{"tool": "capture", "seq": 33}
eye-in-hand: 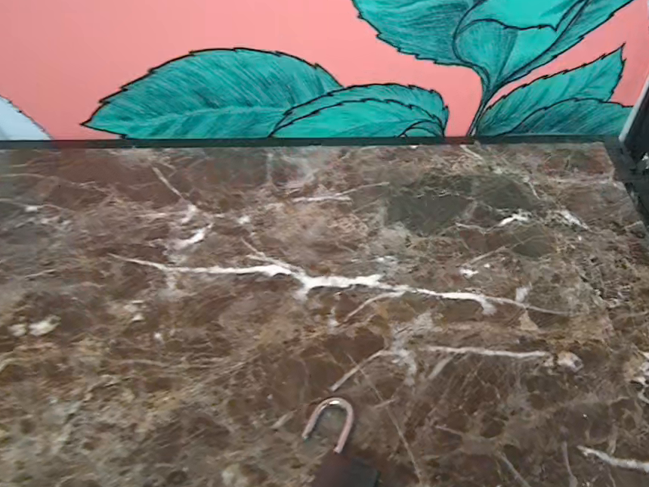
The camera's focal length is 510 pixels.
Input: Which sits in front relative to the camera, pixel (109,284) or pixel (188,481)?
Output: pixel (188,481)
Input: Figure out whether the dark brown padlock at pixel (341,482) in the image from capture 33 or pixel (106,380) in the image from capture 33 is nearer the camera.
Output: the dark brown padlock at pixel (341,482) in the image from capture 33
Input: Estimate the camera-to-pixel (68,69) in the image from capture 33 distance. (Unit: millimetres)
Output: approximately 483 mm
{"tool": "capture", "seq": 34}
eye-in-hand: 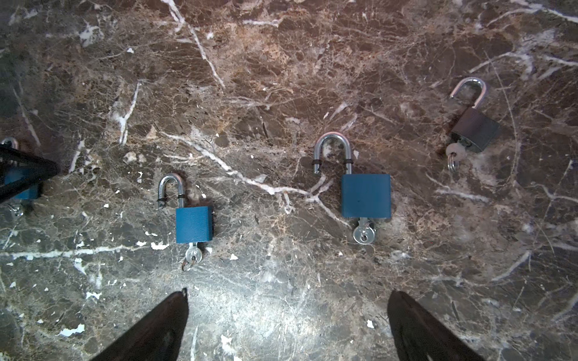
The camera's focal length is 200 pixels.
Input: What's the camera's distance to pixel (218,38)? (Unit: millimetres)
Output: approximately 234 mm
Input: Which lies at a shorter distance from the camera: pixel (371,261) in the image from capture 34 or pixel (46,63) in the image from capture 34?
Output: pixel (371,261) in the image from capture 34
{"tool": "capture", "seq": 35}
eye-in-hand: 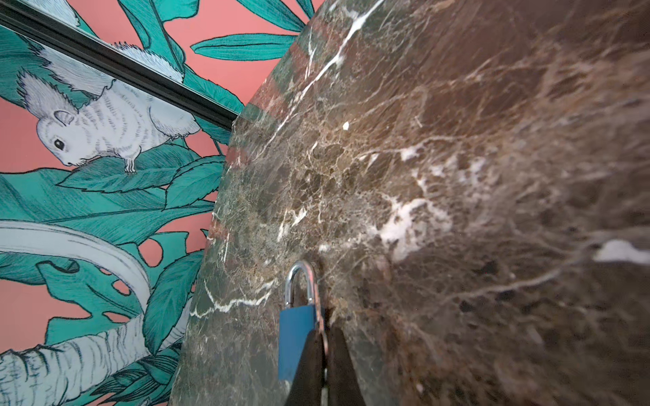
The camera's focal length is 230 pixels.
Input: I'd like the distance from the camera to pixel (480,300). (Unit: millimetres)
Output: approximately 77 mm
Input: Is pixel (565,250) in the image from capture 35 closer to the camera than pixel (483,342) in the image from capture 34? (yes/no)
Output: yes
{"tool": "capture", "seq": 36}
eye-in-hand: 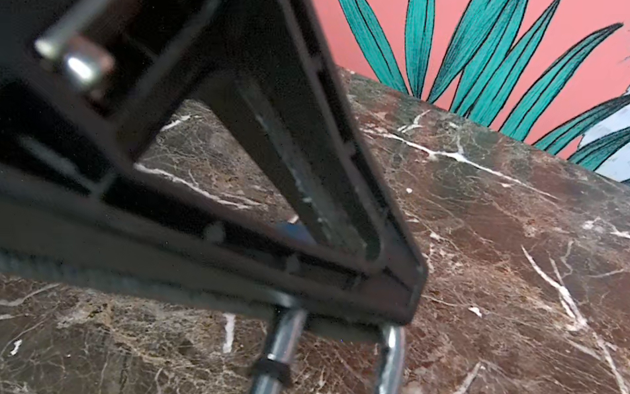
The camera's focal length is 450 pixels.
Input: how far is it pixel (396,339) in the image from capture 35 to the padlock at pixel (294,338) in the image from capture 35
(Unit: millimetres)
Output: approximately 57 mm
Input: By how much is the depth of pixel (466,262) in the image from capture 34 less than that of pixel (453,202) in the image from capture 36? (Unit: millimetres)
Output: 181 mm
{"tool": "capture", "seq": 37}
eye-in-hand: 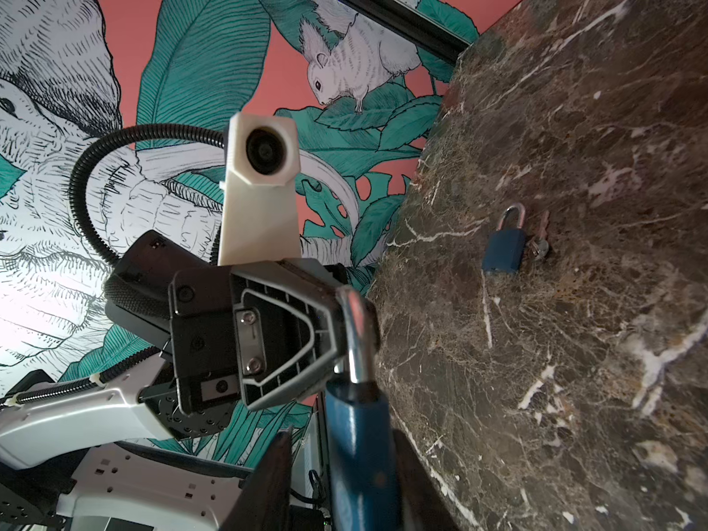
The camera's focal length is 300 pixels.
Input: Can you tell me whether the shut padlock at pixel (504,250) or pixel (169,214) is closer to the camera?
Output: the shut padlock at pixel (504,250)
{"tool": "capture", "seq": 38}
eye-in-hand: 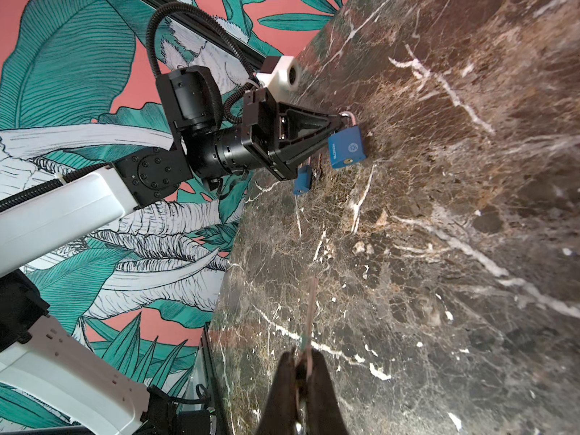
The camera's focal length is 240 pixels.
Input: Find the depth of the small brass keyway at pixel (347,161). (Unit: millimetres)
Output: approximately 271 mm
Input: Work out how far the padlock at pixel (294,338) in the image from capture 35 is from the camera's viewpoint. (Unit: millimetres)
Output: approximately 126 mm
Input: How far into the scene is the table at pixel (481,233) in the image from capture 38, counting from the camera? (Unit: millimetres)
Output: approximately 149 mm
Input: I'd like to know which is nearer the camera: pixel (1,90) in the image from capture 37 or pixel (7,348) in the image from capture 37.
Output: pixel (1,90) in the image from capture 37
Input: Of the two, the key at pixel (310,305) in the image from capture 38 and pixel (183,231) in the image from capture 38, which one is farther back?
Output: pixel (183,231) in the image from capture 38
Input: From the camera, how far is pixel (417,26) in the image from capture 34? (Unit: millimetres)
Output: approximately 212 mm
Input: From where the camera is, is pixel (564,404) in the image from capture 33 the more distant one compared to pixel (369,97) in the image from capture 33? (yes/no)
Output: no
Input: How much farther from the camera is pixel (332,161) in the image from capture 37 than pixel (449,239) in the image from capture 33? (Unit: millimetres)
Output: 229 mm
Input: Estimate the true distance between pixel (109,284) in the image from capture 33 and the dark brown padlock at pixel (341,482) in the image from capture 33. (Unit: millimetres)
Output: approximately 214 mm
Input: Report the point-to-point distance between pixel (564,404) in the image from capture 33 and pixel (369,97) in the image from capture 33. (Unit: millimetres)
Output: approximately 309 mm
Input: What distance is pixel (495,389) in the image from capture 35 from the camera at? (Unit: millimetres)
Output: approximately 68 mm
